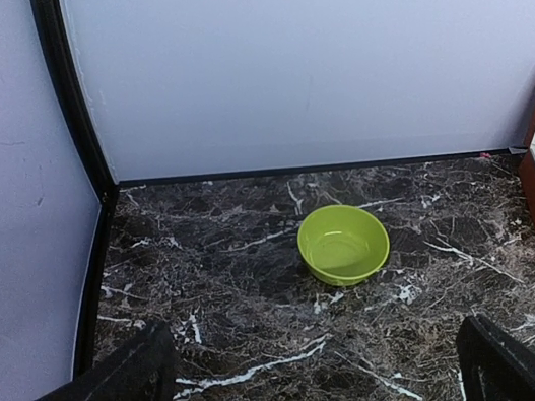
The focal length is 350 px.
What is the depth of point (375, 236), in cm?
44.0
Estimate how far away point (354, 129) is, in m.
0.58
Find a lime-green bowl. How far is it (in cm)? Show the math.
Position in the image: (342, 239)
Edges: (307, 264), (379, 221)
Span in pixels = √((379 − 307)² + (264 − 221)²) = 84 px
Physical span ≈ 10.7 cm
Depth = focal length × physical span / span in pixels = 350 × 10.7 / 84 = 44.6 cm
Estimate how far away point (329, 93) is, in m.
0.53
